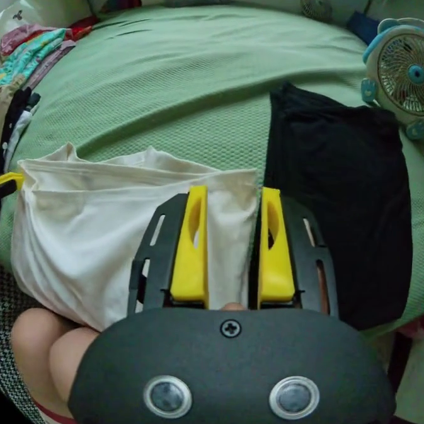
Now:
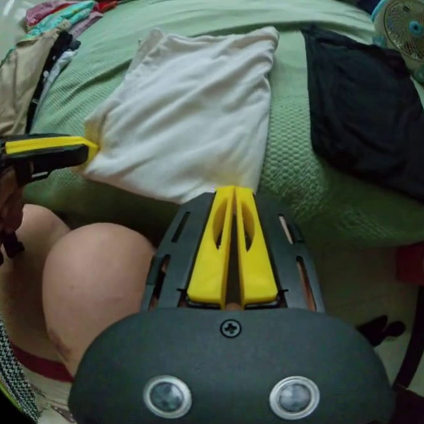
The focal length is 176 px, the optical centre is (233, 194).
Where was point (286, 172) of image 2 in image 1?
hidden
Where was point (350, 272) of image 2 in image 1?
hidden
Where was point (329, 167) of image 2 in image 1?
hidden
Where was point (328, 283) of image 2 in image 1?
hidden
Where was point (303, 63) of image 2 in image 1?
[260, 168]
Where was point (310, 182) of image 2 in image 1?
hidden
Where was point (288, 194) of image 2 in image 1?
hidden
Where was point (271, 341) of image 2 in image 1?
on the gripper
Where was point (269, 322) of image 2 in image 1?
on the gripper
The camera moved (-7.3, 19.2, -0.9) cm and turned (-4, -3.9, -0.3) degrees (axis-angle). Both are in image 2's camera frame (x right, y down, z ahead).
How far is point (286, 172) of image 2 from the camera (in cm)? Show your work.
In image 1: hidden, so can't triangulate
Depth ≈ 20.9 cm
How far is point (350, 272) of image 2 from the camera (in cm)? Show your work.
In image 1: hidden, so can't triangulate
Depth ≈ 63.7 cm
